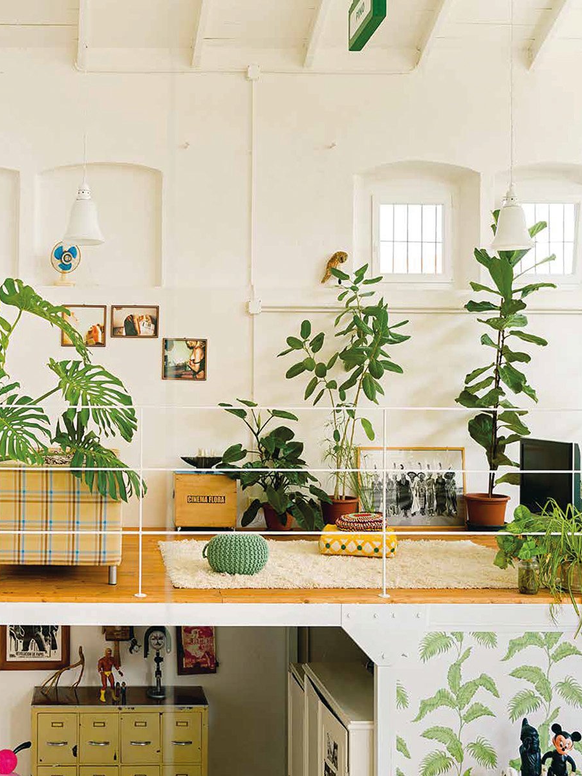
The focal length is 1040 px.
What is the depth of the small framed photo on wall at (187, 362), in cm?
609.8
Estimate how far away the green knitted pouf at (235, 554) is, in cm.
454.3
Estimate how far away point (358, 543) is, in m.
5.11
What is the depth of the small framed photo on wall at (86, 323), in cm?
603.1
